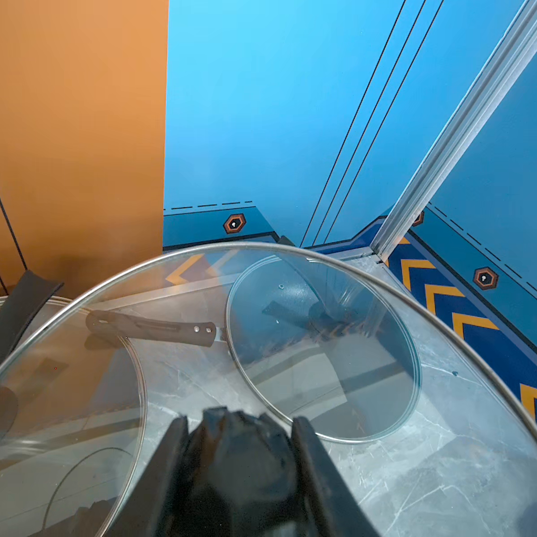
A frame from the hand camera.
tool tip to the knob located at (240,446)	2.0 centimetres
